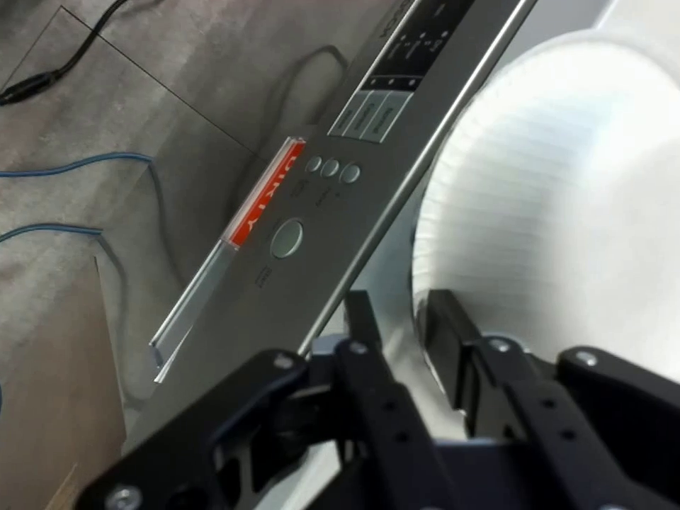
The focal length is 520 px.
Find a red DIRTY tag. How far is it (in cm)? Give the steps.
Location: (265, 195)
Opposite edges: (155, 362), (292, 137)
Size in pixels = √((292 − 155)² + (362 − 137)²) = 263 px
Physical size ≈ 16.5 cm
Depth = focal length × physical size ÷ size in pixels = 520 × 16.5 ÷ 263 = 32.6 cm
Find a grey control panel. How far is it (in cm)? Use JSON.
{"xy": [334, 212], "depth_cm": 24.2}
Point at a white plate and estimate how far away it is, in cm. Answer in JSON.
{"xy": [574, 212], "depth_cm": 15.6}
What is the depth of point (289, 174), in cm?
29.2
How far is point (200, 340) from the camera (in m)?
0.281
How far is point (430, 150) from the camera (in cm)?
22.1
